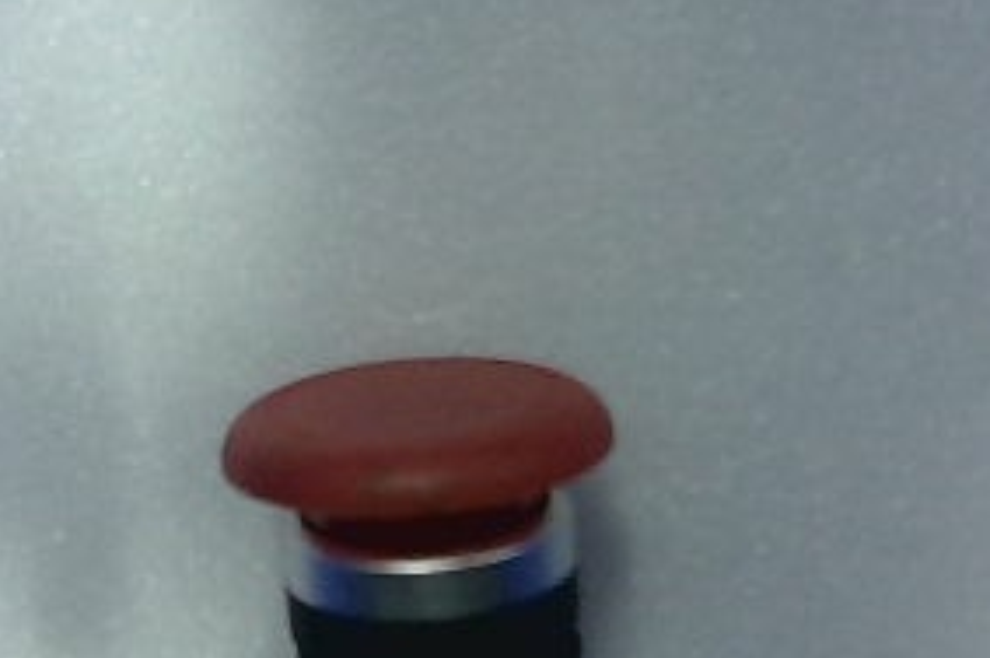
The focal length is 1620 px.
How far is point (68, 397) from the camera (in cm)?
18.2
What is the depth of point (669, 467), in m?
0.182
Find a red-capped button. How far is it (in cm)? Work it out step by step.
Location: (376, 449)
Edge pixels: (235, 483), (602, 409)
Apparent size = √((602 − 235)² + (483 − 409)²) = 374 px
Physical size ≈ 3.6 cm
Depth = focal length × physical size / apparent size = 1620 × 3.6 / 374 = 15.6 cm
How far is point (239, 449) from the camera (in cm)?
15.6
